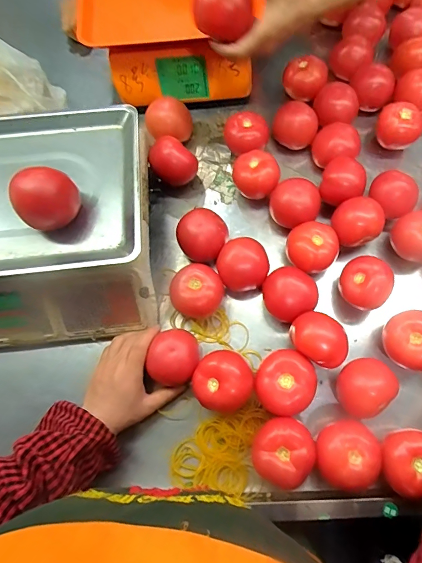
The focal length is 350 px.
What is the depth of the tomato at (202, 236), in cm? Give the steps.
Edges: (202, 207), (202, 263)
True span ≈ 8.5 cm
Span in the image = 263 − 207 = 56 px
Depth = focal length × true span / span in the image = 350 × 8.5 / 56 = 53.1 cm
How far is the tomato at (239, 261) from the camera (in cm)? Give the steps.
Edges: (241, 237), (241, 292)
True span ≈ 8.2 cm
Span in the image = 292 − 237 = 55 px
Depth = focal length × true span / span in the image = 350 × 8.2 / 55 = 52.2 cm
